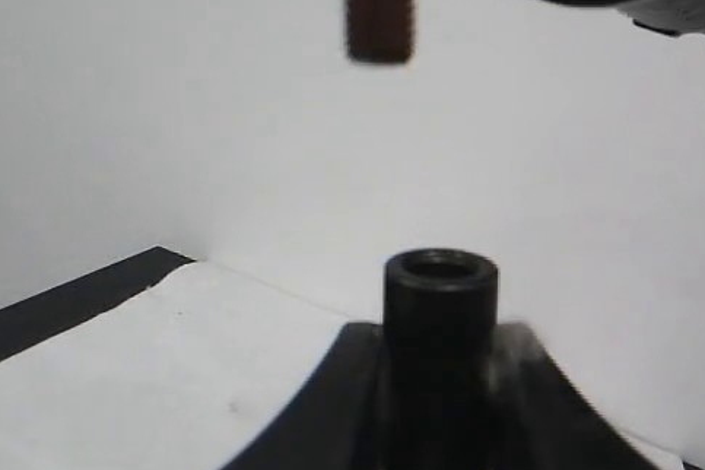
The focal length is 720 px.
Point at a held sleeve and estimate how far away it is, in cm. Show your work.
Position in the image: (441, 390)
Opposite edges: (387, 372), (486, 372)
Size in pixels = 486 − 387 = 99 px
Actual size ≈ 1.4 cm
Distance = focal length × actual size / size in pixels = 720 × 1.4 / 99 = 10.2 cm
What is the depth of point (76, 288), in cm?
74.7
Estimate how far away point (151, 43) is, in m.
0.76
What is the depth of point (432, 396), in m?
0.10
